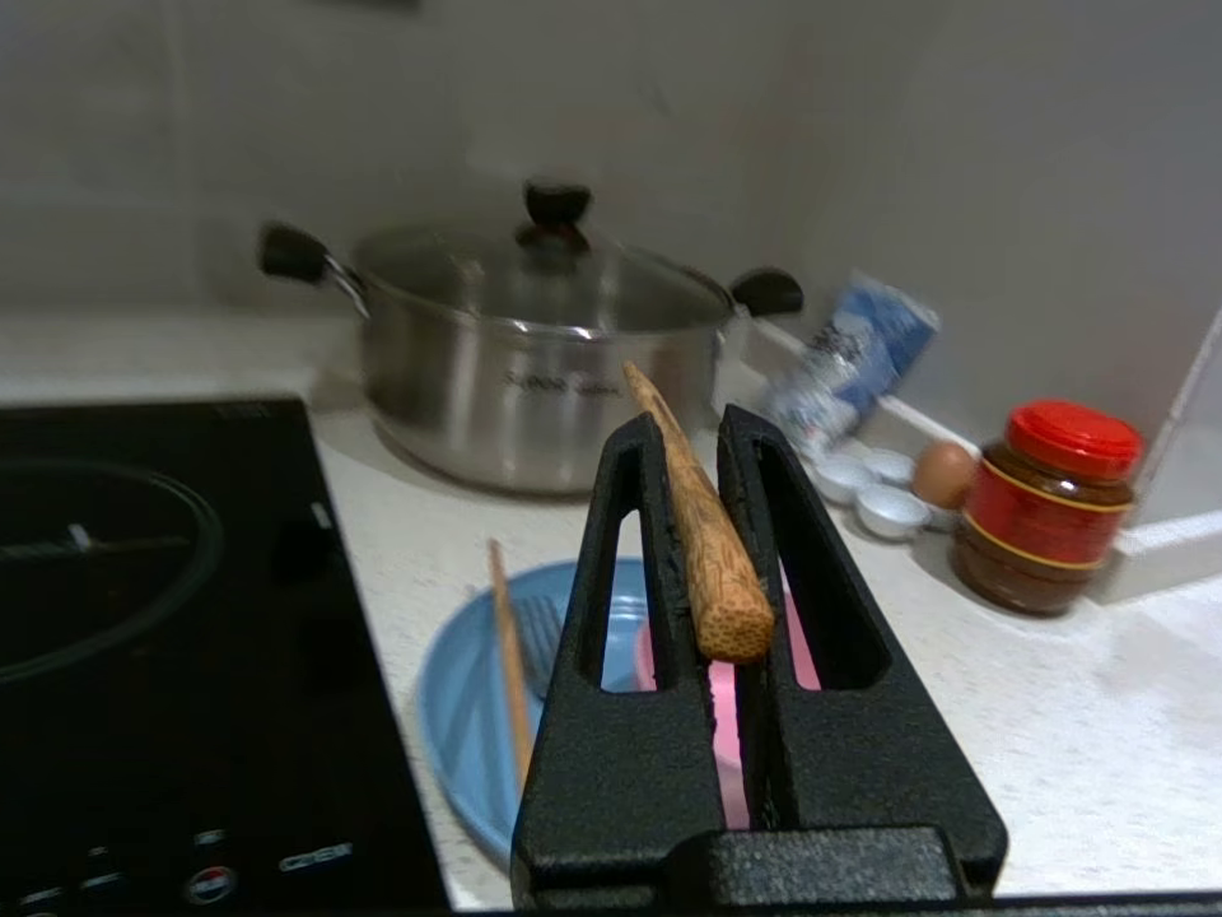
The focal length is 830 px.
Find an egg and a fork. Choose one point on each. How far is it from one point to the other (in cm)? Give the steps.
Egg: at (946, 466), depth ≈ 56.1 cm
Fork: at (539, 619), depth ≈ 38.6 cm
Difference in the image plane ≈ 26.6 cm
Depth difference = 56.1 - 38.6 = 17.5 cm
Distance = sqrt(difference in the image plane^2 + depth difference^2) = sqrt(26.6^2 + 17.5^2) = 31.8 cm
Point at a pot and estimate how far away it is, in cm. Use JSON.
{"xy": [511, 320], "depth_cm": 46.1}
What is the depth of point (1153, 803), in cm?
36.8
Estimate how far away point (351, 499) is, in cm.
49.0
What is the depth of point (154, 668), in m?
0.339
